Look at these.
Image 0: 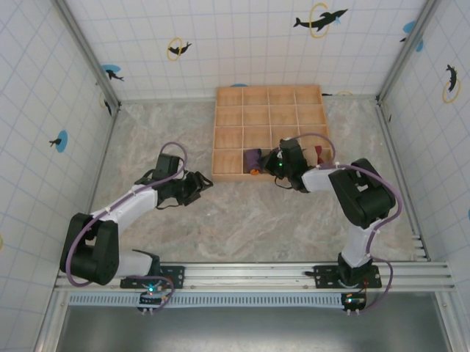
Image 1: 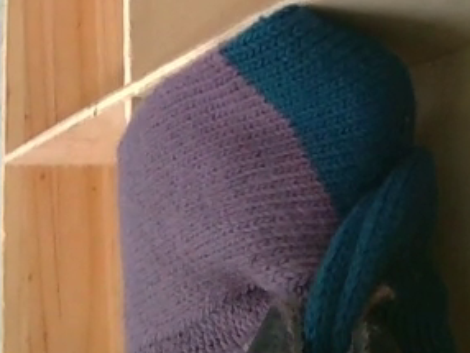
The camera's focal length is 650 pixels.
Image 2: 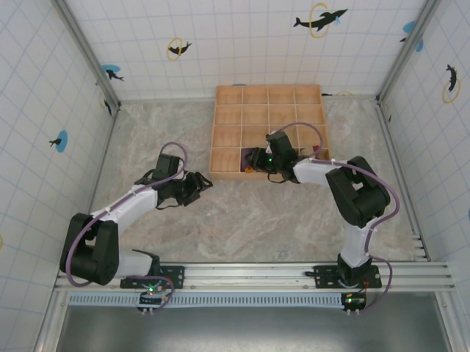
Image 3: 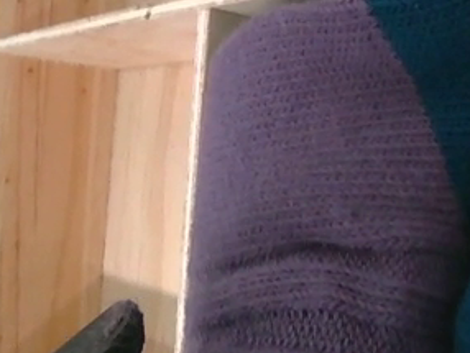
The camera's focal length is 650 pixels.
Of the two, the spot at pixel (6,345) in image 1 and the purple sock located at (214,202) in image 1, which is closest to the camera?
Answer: purple sock located at (214,202) in image 1
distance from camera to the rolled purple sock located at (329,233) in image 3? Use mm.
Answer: 91
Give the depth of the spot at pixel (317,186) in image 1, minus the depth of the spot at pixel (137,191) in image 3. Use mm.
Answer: -129
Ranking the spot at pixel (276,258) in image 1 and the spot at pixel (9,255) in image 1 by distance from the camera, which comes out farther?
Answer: spot at pixel (9,255) in image 1
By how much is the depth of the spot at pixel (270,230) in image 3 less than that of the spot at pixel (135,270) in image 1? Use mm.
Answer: 25
